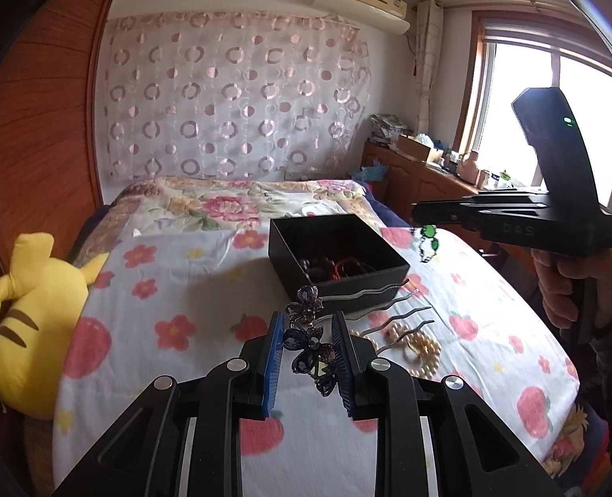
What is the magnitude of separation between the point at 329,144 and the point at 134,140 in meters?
1.699

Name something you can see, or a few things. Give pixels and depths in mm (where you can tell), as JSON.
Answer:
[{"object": "floral quilt", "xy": [230, 206], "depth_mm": 1072}, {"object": "pearl necklace", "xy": [420, 353]}, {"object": "yellow plush toy", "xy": [34, 317]}, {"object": "wooden cabinet", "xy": [420, 178], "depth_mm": 1619}, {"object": "black box", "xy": [337, 253]}]

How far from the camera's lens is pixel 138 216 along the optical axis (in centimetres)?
81.3

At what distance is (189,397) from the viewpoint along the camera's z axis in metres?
0.065

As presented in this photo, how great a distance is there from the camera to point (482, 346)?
23.2cm

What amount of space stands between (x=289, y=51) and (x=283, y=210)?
4.821 feet

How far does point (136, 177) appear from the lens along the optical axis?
1644 mm

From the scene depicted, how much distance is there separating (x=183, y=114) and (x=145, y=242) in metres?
1.759

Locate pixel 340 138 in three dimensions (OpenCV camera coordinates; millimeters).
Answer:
(315, -1003, 2059)

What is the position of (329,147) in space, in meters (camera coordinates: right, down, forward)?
(0.206, -0.917, 2.080)

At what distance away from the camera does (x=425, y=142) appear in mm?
1597

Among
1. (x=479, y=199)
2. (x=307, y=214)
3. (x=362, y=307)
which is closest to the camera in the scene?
(x=479, y=199)

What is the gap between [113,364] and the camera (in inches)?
6.16

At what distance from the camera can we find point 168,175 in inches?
69.11

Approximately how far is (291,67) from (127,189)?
1528 mm

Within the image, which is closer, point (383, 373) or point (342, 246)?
point (383, 373)

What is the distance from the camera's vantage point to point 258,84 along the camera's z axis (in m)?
1.609

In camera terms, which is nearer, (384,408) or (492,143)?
(384,408)
